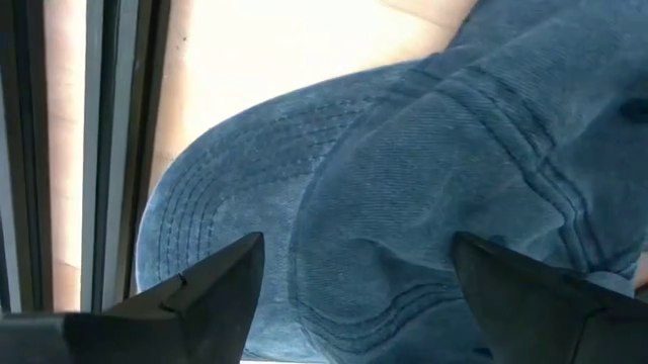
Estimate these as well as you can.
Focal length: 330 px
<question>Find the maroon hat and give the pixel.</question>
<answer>No maroon hat in view, so I can't say.</answer>
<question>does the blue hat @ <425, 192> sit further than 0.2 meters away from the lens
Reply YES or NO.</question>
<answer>NO</answer>
